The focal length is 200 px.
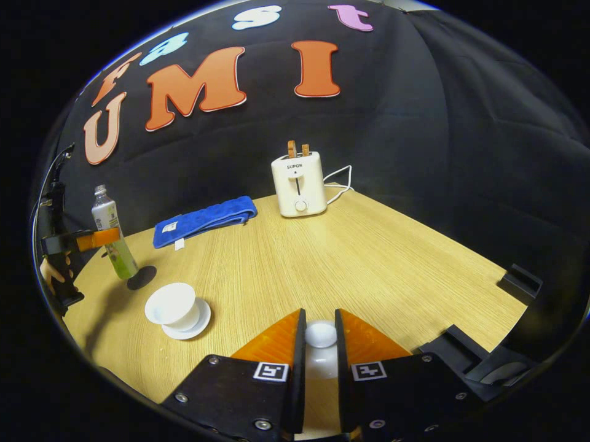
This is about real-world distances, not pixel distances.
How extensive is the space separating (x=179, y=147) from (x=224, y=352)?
0.71 metres

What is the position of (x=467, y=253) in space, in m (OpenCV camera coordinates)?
(0.302, 0.064, 0.243)

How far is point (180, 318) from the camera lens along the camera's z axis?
0.17m

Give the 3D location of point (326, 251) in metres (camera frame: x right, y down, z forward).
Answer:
(0.058, 0.064, 0.356)

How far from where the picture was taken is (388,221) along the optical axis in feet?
1.41

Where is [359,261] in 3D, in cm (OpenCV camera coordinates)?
(10.5, 7.6, 30.4)

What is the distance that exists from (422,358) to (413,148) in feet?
2.83

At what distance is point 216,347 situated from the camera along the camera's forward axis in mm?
175

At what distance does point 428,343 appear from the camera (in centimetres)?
12.4

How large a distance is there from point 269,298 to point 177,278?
21.8 cm

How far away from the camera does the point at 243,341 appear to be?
18.4 centimetres

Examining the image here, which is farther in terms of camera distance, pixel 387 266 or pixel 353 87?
pixel 353 87

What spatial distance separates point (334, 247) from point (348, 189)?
1.453ft

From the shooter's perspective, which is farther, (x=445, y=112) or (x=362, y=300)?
(x=445, y=112)

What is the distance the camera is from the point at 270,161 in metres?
0.72

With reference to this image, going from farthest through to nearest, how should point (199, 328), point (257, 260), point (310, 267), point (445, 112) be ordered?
1. point (445, 112)
2. point (257, 260)
3. point (310, 267)
4. point (199, 328)

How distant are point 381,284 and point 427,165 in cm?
71.0

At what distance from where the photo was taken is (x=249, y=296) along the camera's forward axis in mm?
265

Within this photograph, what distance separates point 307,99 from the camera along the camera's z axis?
61.5cm

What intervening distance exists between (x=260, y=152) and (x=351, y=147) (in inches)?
14.93

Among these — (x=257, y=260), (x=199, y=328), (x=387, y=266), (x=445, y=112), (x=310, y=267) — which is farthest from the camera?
(x=445, y=112)

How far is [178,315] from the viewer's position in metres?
0.17
